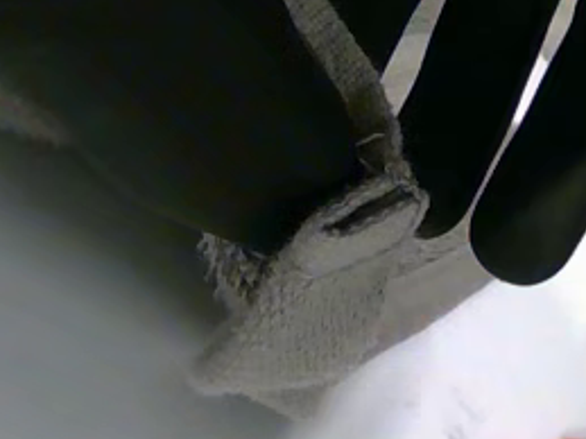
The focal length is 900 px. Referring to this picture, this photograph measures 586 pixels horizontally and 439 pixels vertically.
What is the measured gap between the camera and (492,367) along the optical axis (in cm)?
30.9

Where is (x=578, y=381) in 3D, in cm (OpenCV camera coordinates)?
(12.1, 6.8, 36.4)

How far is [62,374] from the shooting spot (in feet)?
0.576

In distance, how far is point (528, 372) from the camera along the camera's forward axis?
33.1cm

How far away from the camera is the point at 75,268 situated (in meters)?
0.192

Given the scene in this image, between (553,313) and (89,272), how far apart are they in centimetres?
24.7

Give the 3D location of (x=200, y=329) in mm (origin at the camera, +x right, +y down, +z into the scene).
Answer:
(-21, 26, 210)

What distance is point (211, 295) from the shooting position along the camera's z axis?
219mm

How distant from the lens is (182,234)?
0.223 metres

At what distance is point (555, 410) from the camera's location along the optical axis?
330 mm

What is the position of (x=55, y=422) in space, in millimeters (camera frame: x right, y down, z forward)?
(-44, 38, 169)

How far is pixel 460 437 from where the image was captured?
0.880 ft

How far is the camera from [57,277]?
188 millimetres
